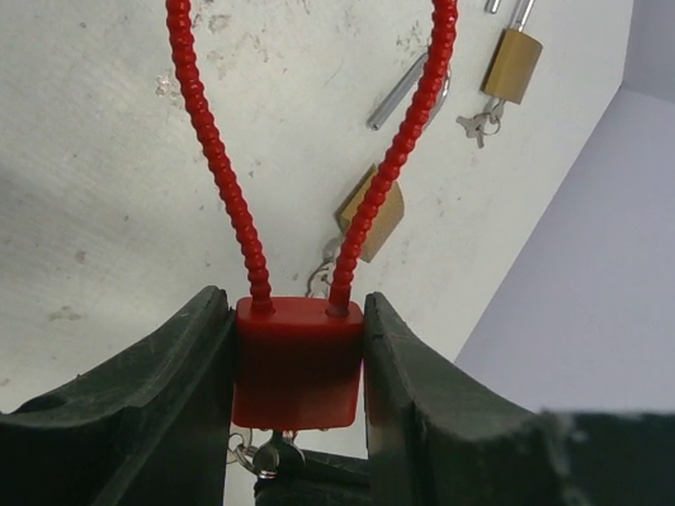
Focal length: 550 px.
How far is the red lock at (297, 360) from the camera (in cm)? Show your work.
Actual size ≈ 3.5 cm
Endpoints: (295, 431), (300, 296)
Size in the image = √((300 - 295)² + (431 - 296)²) = 135 px
Distance from the camera = focal length × actual size / size in the image = 550 × 3.5 / 135 = 14.3 cm
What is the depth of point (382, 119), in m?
0.329
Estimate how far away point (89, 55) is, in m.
0.182
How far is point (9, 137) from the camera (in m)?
0.174
